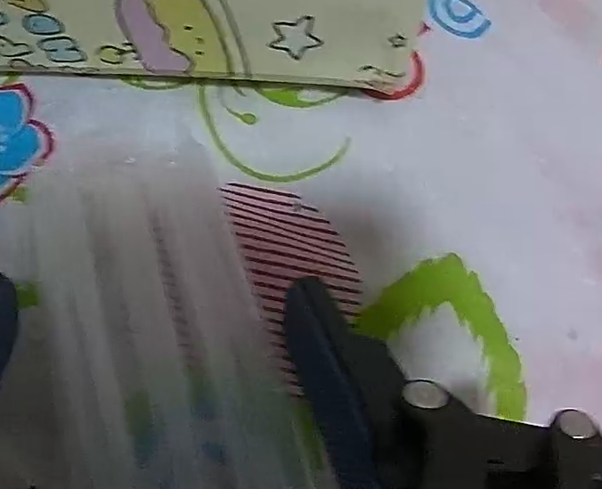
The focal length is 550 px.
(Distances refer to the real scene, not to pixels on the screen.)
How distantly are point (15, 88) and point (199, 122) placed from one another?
0.061 metres

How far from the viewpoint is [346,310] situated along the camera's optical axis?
0.134m

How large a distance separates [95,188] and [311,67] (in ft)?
0.224

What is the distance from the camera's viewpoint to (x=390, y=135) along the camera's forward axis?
6.29 inches

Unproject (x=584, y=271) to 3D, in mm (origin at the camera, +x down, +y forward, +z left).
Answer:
(11, 148, -85)

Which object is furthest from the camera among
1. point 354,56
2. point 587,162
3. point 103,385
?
point 587,162

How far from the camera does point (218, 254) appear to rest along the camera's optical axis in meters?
0.136

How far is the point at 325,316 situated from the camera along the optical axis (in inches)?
4.11

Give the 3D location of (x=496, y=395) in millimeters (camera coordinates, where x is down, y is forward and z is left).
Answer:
(38, 129, -50)

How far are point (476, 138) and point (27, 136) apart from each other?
13.7 cm

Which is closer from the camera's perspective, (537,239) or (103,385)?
(103,385)

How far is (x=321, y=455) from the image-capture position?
118mm

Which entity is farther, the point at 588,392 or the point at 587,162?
the point at 587,162

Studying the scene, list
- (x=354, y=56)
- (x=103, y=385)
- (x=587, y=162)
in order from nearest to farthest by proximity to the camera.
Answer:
(x=103, y=385) < (x=354, y=56) < (x=587, y=162)

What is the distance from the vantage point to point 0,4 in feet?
0.389

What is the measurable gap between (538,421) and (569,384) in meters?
0.014

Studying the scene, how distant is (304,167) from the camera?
0.493 feet

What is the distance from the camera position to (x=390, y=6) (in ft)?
0.425

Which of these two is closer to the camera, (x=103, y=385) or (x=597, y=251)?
(x=103, y=385)

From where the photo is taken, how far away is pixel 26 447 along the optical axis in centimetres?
10.7

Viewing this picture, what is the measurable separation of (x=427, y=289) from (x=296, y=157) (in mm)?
51

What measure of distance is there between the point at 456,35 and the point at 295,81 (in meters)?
0.071

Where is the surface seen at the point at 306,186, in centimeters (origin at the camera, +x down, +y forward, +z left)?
(-1.5, 14.8, -0.2)
